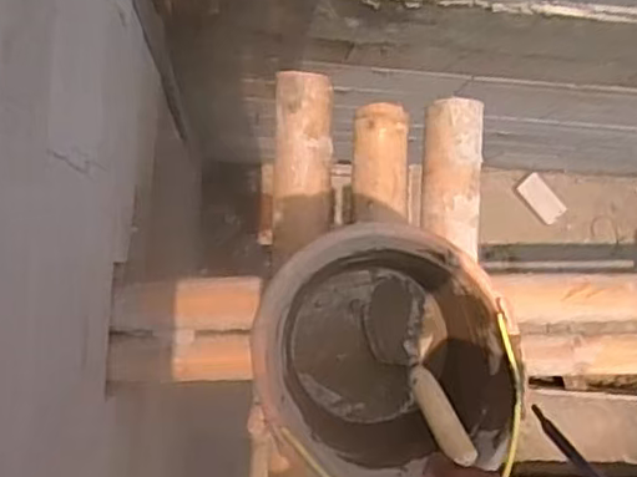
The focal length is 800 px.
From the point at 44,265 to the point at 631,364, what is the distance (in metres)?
0.910

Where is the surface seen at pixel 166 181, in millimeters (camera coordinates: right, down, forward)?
(-469, -177, 2478)

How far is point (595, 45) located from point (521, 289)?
566 millimetres

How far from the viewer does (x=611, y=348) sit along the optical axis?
1.217 meters

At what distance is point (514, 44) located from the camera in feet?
4.956

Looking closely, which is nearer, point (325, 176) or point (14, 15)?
point (14, 15)

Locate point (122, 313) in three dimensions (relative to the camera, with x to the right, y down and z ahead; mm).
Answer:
(-281, 108, 1154)

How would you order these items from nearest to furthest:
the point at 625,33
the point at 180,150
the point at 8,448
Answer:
the point at 8,448 < the point at 625,33 < the point at 180,150

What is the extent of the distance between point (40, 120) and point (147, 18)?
599 mm

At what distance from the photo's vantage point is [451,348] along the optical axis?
1068 mm

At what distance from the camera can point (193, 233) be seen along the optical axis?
285.7 cm

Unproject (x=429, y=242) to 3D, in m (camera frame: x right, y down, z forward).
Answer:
(0.121, 0.004, 0.865)

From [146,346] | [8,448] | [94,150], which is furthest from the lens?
[146,346]

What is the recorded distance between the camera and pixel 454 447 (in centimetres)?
89.5

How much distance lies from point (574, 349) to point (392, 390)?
0.332 metres

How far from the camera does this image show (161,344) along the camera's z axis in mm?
1179

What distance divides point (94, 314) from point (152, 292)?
231mm

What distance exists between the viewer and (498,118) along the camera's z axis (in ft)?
7.449

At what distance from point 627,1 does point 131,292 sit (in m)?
0.893

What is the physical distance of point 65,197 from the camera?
2.443ft

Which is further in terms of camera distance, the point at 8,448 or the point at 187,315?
the point at 187,315

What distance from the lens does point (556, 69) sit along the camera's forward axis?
1.696 metres

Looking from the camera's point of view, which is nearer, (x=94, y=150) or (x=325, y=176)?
(x=94, y=150)
